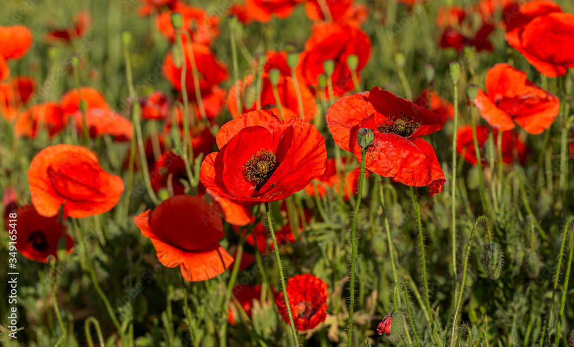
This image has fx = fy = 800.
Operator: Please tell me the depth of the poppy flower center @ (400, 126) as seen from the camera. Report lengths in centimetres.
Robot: 47.4 cm
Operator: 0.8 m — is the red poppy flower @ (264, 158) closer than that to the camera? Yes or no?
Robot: Yes
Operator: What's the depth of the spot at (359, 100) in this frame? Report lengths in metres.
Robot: 0.473 m
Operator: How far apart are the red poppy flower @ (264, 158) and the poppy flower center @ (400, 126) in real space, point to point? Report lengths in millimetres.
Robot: 83 mm
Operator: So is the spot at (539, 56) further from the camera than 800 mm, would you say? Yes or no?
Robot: No
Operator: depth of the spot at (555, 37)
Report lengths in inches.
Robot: 22.5 in
